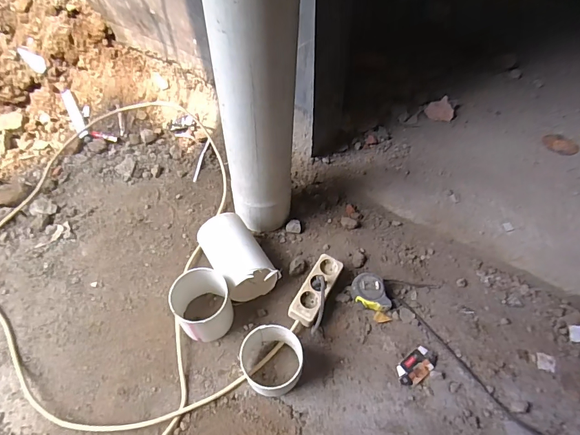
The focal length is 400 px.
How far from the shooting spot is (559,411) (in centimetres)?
75.3

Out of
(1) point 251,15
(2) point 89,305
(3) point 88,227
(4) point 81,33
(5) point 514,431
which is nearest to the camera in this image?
(1) point 251,15

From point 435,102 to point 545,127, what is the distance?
32.8cm

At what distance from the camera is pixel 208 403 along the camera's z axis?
2.514 feet

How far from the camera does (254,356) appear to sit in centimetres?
81.7

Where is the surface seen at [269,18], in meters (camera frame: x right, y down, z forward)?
(-0.028, -0.266, 0.532)

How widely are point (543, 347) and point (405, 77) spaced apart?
0.804 metres

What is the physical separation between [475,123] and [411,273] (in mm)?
558

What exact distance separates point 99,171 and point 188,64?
40.9 cm

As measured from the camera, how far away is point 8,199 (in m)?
1.074

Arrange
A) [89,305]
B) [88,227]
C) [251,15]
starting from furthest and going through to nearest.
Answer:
[88,227], [89,305], [251,15]

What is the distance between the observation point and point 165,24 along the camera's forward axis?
1089mm

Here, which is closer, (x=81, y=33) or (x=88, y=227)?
(x=88, y=227)

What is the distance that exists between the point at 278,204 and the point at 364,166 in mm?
282

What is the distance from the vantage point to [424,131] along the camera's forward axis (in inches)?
45.83

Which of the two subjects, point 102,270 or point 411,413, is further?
point 102,270

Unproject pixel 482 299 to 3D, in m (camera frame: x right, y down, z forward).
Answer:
(0.432, 0.183, 0.891)

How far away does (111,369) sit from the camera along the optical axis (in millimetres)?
817

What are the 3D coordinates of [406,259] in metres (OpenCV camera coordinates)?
(0.282, 0.103, 0.964)

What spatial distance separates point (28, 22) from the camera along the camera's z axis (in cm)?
127.4

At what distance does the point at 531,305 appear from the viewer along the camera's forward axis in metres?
0.876

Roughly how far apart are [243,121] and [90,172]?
69.4cm
